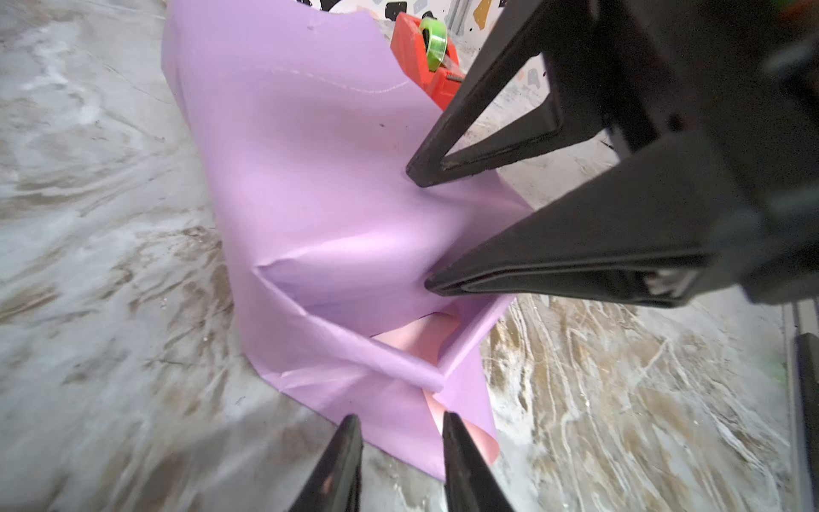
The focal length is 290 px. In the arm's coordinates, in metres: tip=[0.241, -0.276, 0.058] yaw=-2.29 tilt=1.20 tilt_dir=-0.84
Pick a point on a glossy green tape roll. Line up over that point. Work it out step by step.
Glossy green tape roll: at (433, 29)
Where the gripper would land: (370, 464)
Offset right in the picture ≈ 0.024 m
Offset up in the picture ≈ 0.345 m
Picture right, in the arm's axes = (cos(yaw), sin(yaw)) = (cos(-2.29), sin(-2.29)) = (-0.659, -0.752)
Picture up, in the arm's axes = (-sin(yaw), cos(yaw)) = (0.752, -0.659)
Move = offset right * picture right + offset up * picture up = 0.024 * (-0.659, -0.752) + 0.345 * (0.752, -0.659) = (0.244, -0.245) m
Goal = tip + move = (0.241, -0.276) + (0.244, -0.245) = (0.485, -0.521) m
Distance to move = sqrt(0.244^2 + (-0.245)^2) = 0.346 m
Lined up before moving (within 0.02 m)? 0.346 >= 0.02, so no
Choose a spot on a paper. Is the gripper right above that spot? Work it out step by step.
Paper: at (308, 116)
Where the gripper would land: (370, 464)
Offset right in the picture ≈ -0.053 m
Offset up in the picture ≈ 0.104 m
Picture right, in the arm's axes = (cos(yaw), sin(yaw)) = (cos(-2.29), sin(-2.29)) = (-0.659, -0.752)
Picture up, in the arm's axes = (-sin(yaw), cos(yaw)) = (0.752, -0.659)
Move = offset right * picture right + offset up * picture up = -0.053 * (-0.659, -0.752) + 0.104 * (0.752, -0.659) = (0.113, -0.029) m
Goal = tip + move = (0.241, -0.276) + (0.113, -0.029) = (0.354, -0.305) m
Distance to move = sqrt(0.113^2 + (-0.029)^2) = 0.117 m
Lined up (within 0.02 m)? 0.117 >= 0.02, so no
